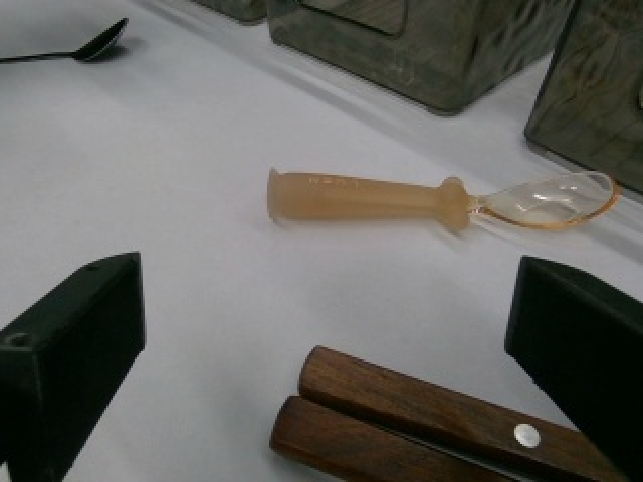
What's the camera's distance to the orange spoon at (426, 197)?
About 7.0 in
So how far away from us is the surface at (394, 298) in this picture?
About 6.2 in
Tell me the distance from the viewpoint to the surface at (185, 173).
About 8.2 in
